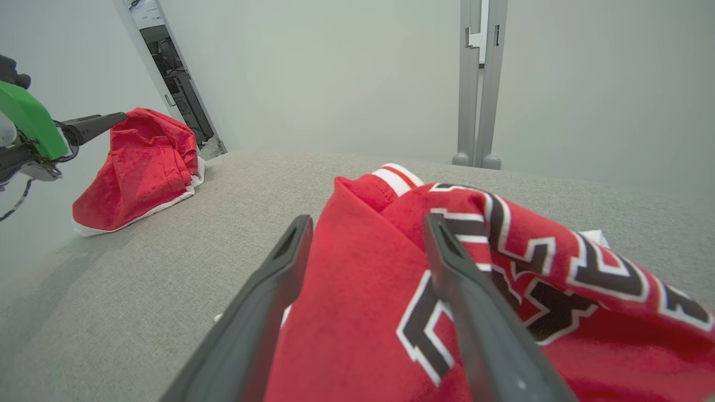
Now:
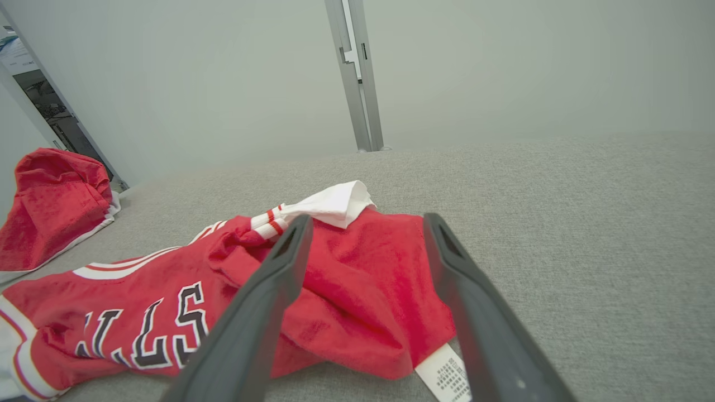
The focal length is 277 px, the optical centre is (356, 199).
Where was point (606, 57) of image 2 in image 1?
out of view
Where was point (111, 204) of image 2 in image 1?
[195, 175]
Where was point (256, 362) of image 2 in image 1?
on the gripper
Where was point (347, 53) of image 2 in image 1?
[473, 36]
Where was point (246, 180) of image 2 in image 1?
[329, 178]
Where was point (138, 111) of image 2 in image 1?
[241, 76]
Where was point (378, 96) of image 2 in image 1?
[502, 93]
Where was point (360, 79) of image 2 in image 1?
[482, 64]
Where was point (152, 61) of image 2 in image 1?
[260, 26]
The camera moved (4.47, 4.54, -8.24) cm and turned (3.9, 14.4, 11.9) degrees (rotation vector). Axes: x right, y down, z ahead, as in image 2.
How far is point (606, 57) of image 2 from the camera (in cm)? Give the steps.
Same point in image 1: out of view, so can't triangulate
Depth ≈ 54.2 cm
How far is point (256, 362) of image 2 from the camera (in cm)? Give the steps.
Same point in image 1: it moves with the camera, so can't triangulate
Depth ≈ 6.1 cm
